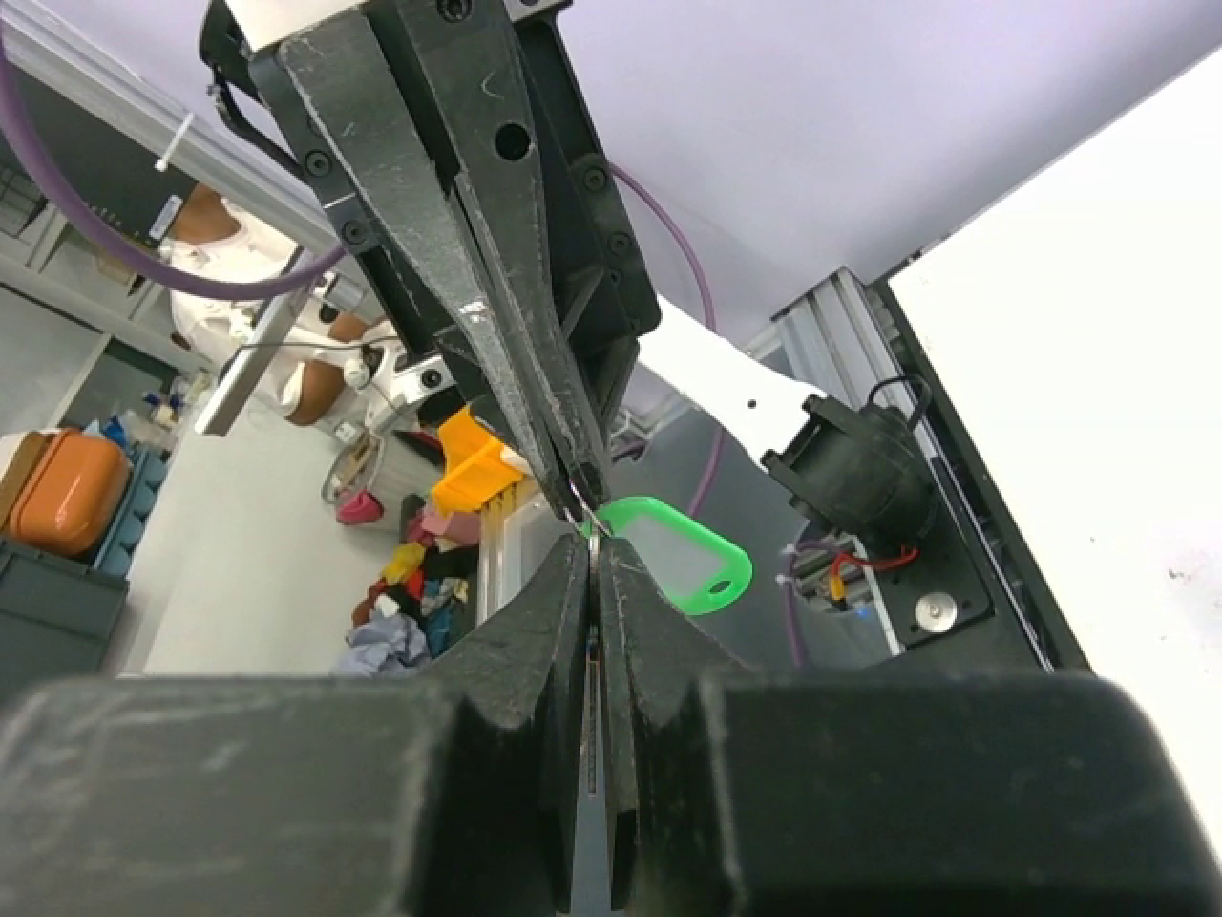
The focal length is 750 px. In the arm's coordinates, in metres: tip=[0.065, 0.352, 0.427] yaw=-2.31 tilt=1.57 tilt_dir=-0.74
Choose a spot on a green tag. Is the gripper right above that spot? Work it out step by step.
Green tag: at (701, 572)
Where the gripper would land: (1193, 880)
Offset right in the image ~ 0.002 m
Offset up in the image ~ 0.008 m
Image right, in the arm's axes = (cos(yaw), sin(yaw)) = (cos(-2.31), sin(-2.31)) = (-0.674, -0.739)
Image up, in the arm's axes = (-sin(yaw), cos(yaw)) = (0.739, -0.674)
Move = offset right * image right + offset up * image up = 0.002 * (-0.674, -0.739) + 0.008 * (0.739, -0.674) = (0.005, -0.007) m
Target = tip + move = (0.065, 0.352) + (0.005, -0.007) = (0.070, 0.345) m
Length of the move = sqrt(0.005**2 + (-0.007)**2) = 0.009 m
Lined up (within 0.02 m)? 0.009 < 0.02, so yes
